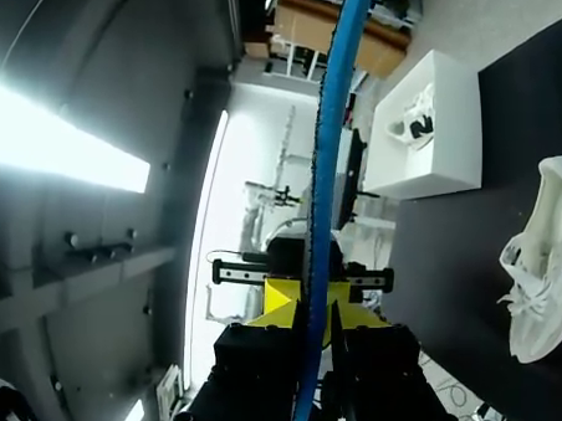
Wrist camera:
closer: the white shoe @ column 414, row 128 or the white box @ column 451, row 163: the white box
